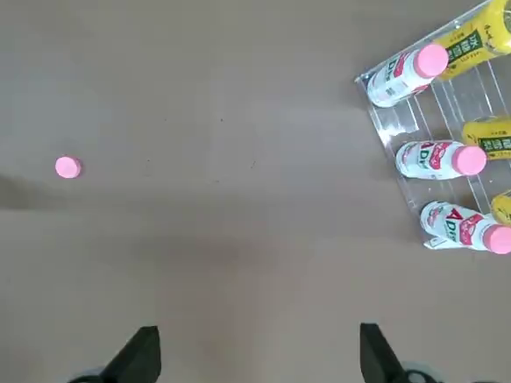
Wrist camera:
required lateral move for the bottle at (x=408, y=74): right
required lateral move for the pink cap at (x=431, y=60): right
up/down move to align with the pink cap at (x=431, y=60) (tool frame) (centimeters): 21 up
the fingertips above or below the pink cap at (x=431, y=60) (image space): below
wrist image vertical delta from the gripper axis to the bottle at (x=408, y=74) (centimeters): 20 up
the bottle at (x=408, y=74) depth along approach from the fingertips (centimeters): 32
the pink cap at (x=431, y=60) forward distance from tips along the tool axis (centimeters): 30
